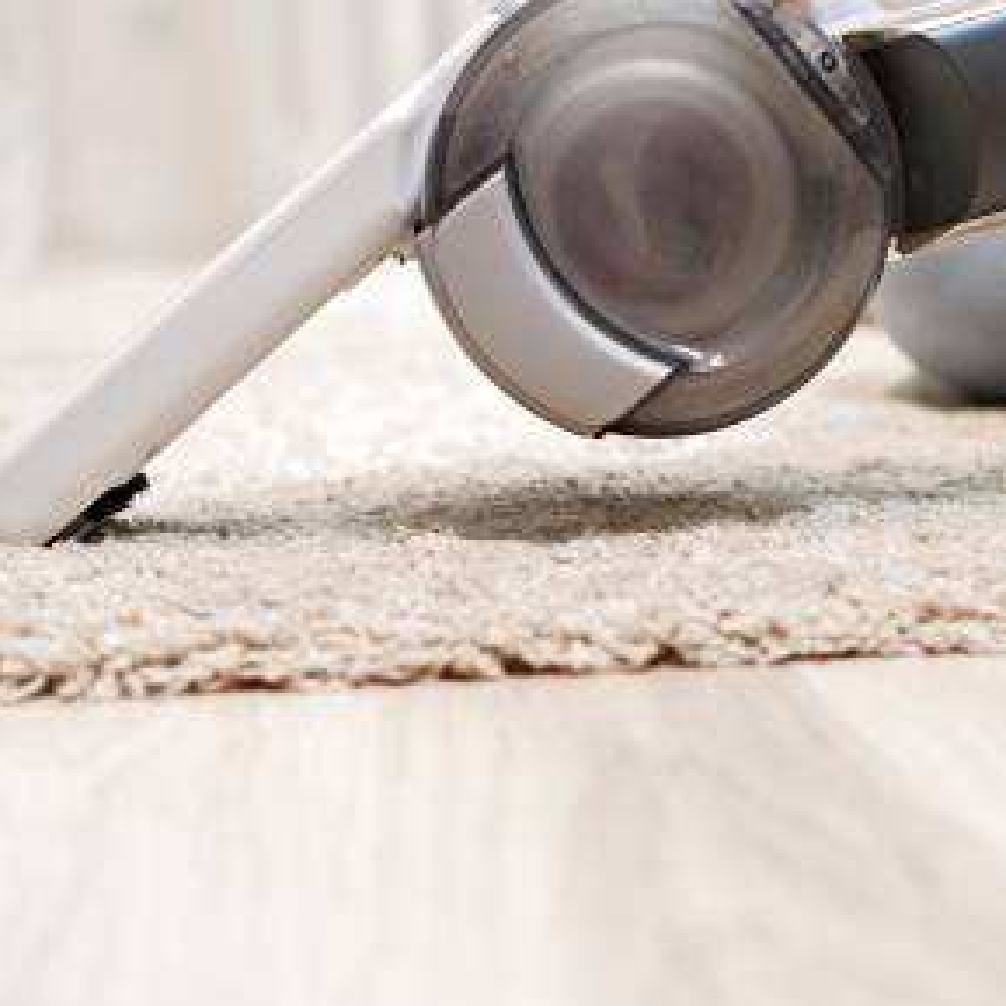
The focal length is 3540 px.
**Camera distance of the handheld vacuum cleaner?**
40.5 inches

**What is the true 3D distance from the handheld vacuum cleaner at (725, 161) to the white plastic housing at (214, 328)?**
6.4 inches

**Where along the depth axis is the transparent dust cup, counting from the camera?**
40.5 inches

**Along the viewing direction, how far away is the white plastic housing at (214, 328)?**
41.6 inches

